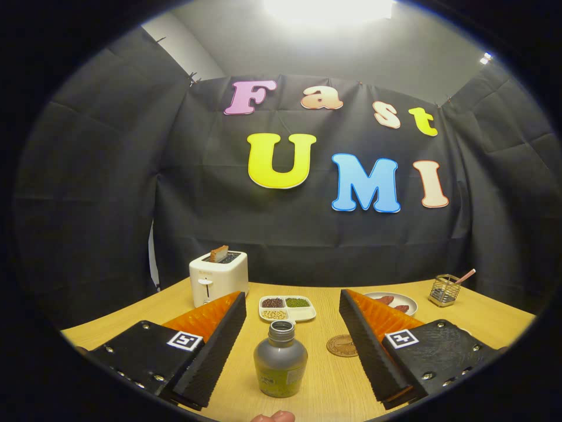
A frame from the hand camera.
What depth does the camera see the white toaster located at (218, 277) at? 37.3 centimetres
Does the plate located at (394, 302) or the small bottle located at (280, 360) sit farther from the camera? the plate
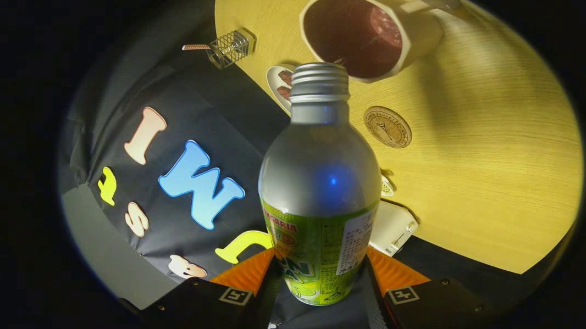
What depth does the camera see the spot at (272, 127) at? 67.1 centimetres
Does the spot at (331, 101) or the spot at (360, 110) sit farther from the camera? the spot at (360, 110)
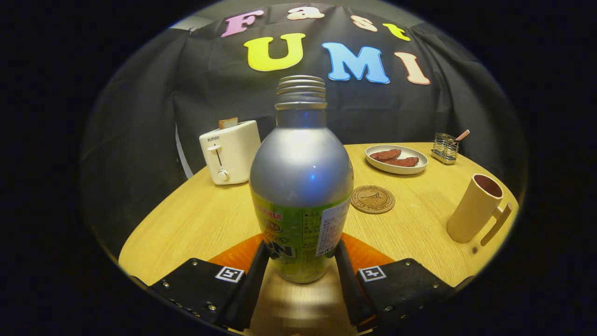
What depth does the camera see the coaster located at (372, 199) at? 23.9 centimetres
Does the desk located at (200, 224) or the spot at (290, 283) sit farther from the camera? the desk located at (200, 224)
